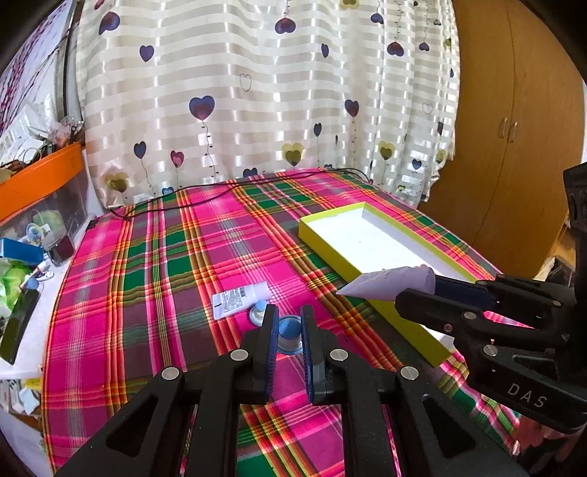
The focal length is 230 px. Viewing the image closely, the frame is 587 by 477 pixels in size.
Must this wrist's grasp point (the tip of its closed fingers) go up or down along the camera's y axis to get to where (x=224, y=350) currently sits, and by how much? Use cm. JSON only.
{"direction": "down", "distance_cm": 6.5}

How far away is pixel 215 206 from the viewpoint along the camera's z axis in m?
0.452

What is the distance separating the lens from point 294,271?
305mm

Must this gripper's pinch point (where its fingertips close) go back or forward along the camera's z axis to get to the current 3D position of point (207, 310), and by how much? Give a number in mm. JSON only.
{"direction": "forward", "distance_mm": 115}

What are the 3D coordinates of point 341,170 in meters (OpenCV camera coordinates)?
(0.156, -0.261, 0.678)

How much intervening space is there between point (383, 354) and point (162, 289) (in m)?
0.282

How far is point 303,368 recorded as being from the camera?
19.7cm

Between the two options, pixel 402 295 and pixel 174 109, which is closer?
pixel 402 295

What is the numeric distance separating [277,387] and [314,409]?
0.040 meters

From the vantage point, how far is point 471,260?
0.336 metres

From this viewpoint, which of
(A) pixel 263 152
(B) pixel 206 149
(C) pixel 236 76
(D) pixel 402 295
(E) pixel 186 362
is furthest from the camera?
(A) pixel 263 152

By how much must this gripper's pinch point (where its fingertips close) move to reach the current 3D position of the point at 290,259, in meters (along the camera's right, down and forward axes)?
(-0.003, -0.024, 0.193)

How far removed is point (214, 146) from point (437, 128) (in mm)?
892

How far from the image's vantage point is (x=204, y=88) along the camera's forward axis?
16.26 inches

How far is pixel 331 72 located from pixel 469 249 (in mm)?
634

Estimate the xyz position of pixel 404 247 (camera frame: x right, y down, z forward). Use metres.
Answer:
(0.191, -0.008, 0.355)

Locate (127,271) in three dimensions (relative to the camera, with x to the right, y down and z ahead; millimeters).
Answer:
(-257, 29, 284)

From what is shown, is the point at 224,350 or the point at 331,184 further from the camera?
the point at 331,184

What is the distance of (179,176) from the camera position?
0.541 metres

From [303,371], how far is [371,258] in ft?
0.661

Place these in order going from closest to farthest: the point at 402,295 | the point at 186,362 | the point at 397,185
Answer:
1. the point at 402,295
2. the point at 186,362
3. the point at 397,185

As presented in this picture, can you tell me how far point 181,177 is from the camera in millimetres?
544

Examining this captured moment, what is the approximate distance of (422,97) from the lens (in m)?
0.646

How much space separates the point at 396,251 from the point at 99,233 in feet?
1.974

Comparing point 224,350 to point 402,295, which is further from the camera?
point 224,350

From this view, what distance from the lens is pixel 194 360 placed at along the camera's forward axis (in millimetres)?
195

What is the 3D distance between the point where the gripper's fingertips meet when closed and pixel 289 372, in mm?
101
